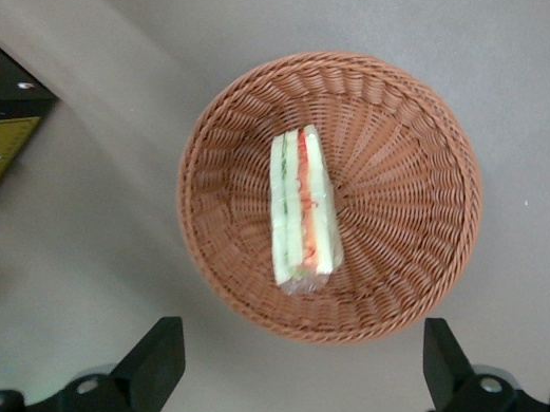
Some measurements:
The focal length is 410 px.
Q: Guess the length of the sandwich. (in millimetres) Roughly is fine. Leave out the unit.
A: 152
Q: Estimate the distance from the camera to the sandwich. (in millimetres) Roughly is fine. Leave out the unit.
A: 353
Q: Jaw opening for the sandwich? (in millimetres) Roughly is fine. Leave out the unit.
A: 56
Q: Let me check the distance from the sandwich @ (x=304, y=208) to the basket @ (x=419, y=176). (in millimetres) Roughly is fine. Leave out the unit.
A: 137
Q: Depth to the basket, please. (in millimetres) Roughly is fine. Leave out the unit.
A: 424
